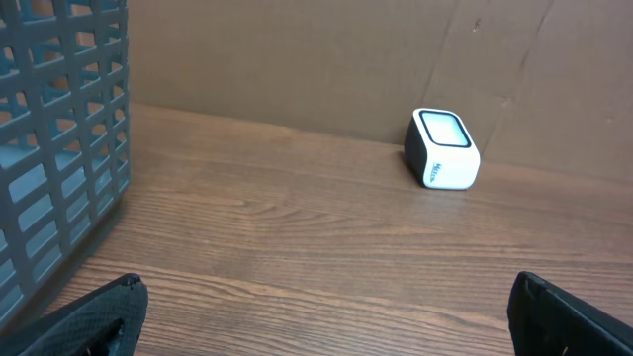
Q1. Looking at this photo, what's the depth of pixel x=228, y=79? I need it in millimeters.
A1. 591 mm or so.

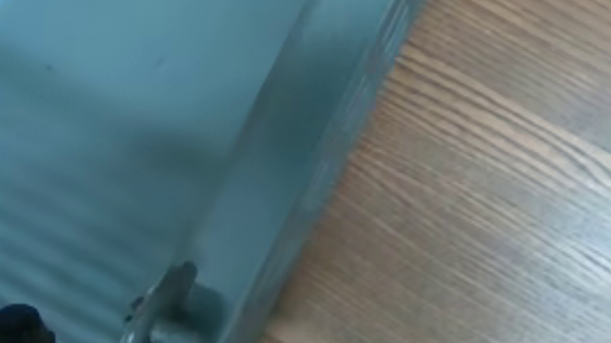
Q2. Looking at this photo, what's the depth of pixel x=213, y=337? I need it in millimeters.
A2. 154 mm or so.

